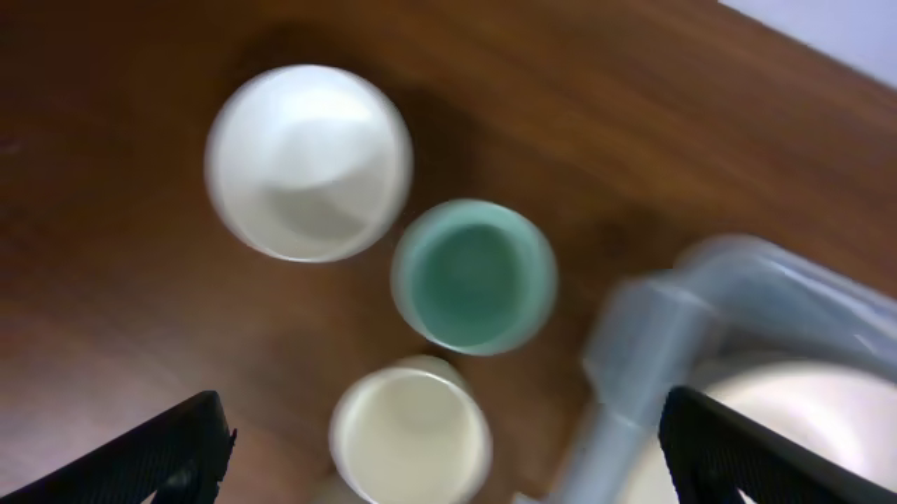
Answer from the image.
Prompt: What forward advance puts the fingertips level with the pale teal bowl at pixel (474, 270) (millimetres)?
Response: 208 millimeters from the fingertips.

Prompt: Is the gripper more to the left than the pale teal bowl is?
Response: yes

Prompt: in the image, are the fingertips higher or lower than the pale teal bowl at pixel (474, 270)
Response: In the image, the fingertips appear lower than the pale teal bowl at pixel (474, 270).

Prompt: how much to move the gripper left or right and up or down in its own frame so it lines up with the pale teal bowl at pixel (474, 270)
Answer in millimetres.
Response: Shift 17 millimeters to the right and 78 millimeters down.

